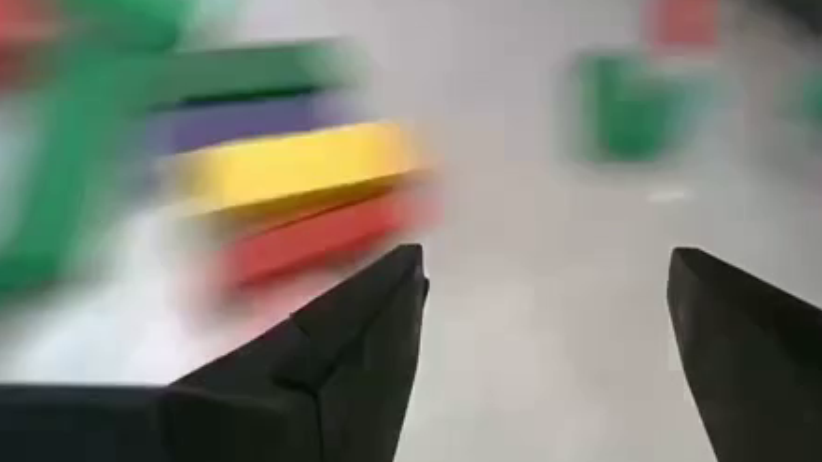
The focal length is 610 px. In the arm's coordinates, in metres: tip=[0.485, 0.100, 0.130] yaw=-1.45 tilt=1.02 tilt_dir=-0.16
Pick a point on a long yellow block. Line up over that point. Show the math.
Long yellow block: pixel (281, 174)
Where the gripper would land: (354, 432)
Error right in the image ≈ -0.043 m
Error up in the image ≈ 0.075 m
Image right, in the arm's axes = (cos(yaw), sin(yaw)) = (cos(-1.45), sin(-1.45)) = (0.121, -0.993)
Image up, in the arm's axes = (-sin(yaw), cos(yaw)) = (0.993, 0.121)
Move = error right × image right + error up × image up = -0.043 × (0.121, -0.993) + 0.075 × (0.993, 0.121) = (0.069, 0.052) m
Goal = tip + move = (0.485, 0.100) + (0.069, 0.052) = (0.554, 0.152) m
Length of the move = √(0.069² + 0.052²) = 0.086 m
Lined up to begin with (within 0.02 m)? 0.086 ≥ 0.02, so no
